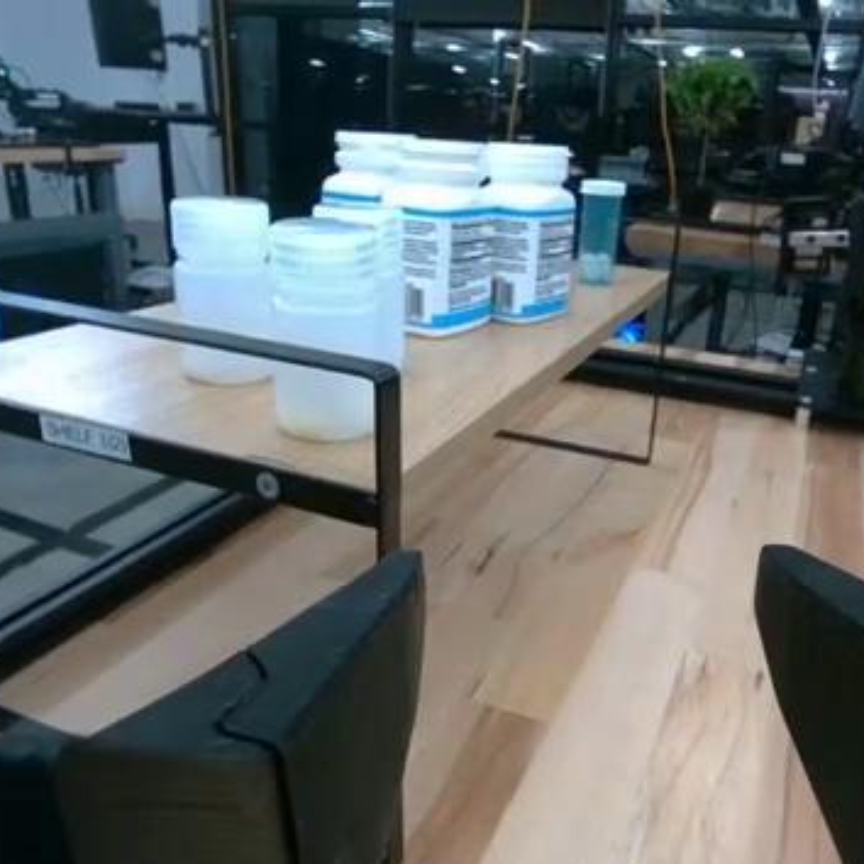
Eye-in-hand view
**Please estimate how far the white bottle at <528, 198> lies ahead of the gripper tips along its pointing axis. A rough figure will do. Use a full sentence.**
For the fingertips to be even with the white bottle at <528, 198>, the arm must advance 29 centimetres.

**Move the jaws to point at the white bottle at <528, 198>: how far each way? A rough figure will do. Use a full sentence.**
Aligning the claw with the white bottle at <528, 198> in the gripper's frame takes 1 centimetre left and 4 centimetres up.

